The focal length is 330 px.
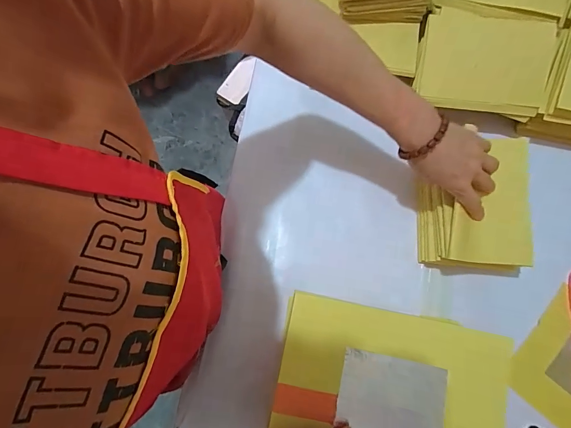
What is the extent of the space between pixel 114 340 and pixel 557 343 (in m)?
0.523

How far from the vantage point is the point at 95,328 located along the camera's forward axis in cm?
17.6

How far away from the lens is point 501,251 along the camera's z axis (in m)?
0.403

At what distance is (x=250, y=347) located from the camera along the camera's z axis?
446mm

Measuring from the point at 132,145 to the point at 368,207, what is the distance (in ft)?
1.198

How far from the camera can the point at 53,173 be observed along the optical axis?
156 millimetres

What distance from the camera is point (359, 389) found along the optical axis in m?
0.340

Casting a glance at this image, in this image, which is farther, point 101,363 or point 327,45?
point 327,45

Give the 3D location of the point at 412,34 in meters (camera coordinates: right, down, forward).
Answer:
(0.188, -0.266, 0.486)

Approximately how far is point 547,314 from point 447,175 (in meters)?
0.268

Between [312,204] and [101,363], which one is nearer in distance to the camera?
[101,363]

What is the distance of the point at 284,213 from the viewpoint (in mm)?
504

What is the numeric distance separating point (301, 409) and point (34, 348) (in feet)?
0.853

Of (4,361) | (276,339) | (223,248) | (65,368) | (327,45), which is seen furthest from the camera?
(223,248)

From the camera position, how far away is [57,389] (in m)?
0.164

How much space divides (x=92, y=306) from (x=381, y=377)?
29.0cm

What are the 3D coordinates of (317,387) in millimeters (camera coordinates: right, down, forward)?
(32, 176, 334)

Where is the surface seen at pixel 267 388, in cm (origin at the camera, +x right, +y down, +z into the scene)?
(-2.3, 22.1, 41.7)

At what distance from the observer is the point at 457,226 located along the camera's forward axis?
0.387 metres

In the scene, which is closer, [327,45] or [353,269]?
[327,45]

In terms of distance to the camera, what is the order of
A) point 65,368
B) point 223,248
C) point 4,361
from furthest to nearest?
point 223,248, point 65,368, point 4,361

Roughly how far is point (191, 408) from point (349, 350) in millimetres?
226

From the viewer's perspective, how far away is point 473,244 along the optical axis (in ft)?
1.311
